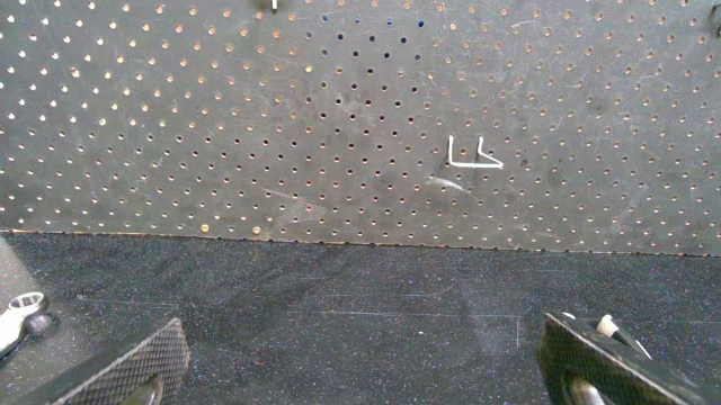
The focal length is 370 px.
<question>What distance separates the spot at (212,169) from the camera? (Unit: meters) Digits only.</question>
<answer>0.342</answer>
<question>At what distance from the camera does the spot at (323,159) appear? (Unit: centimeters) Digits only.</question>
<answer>33.8</answer>
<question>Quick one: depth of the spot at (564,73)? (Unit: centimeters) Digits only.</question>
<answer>30.7</answer>
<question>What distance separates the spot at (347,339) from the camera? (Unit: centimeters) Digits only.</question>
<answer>27.7</answer>
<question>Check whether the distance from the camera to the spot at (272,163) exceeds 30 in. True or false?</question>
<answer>False.</answer>
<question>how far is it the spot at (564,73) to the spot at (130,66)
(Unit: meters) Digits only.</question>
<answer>0.366</answer>
